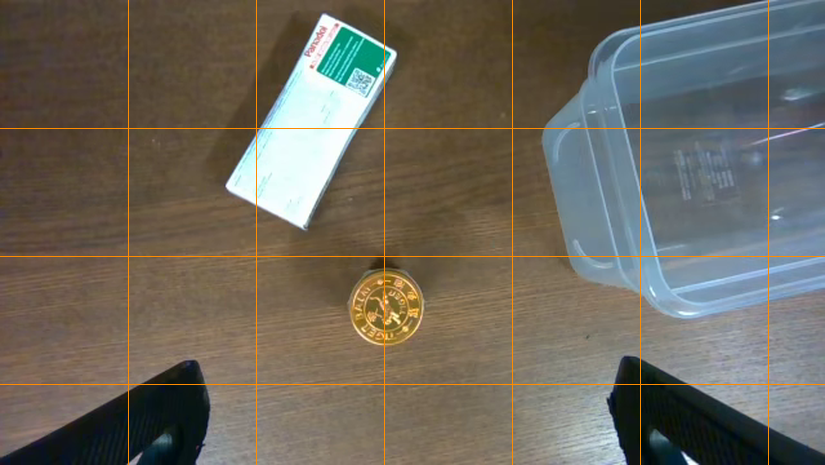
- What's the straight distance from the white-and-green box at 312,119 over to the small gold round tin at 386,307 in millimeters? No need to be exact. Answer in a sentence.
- My estimate is 117 mm.
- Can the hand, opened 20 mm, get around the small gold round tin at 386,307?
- No
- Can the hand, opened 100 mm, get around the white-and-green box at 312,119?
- Yes
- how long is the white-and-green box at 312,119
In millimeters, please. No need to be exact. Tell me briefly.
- 120 mm.
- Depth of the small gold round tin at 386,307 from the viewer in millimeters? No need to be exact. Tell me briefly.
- 217 mm or so.
